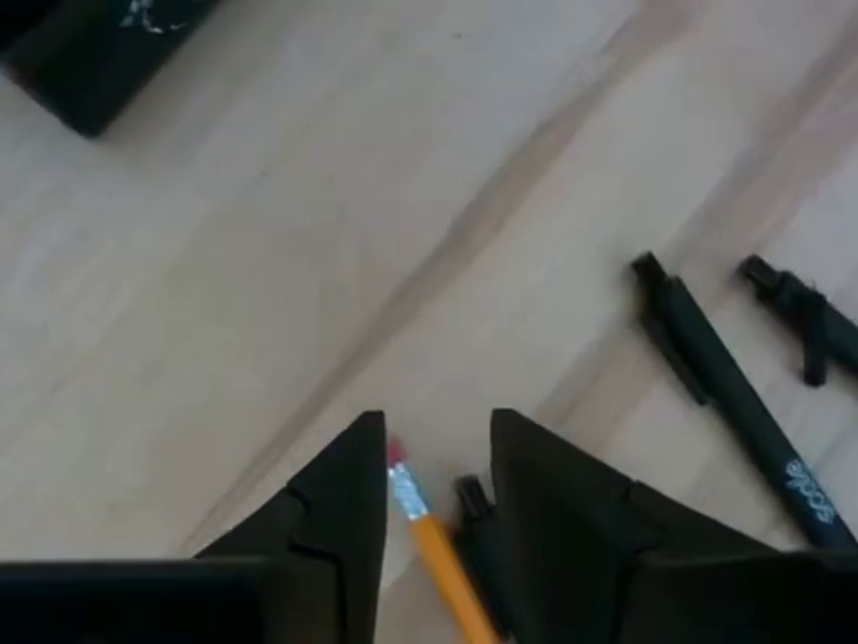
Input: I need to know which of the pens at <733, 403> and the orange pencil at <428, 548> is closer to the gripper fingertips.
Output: The orange pencil
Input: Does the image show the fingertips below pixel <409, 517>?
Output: No
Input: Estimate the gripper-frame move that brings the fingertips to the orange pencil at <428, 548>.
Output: Right by 0.2 cm, down by 4.4 cm and forward by 1.9 cm
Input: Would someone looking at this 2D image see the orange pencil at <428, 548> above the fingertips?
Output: No
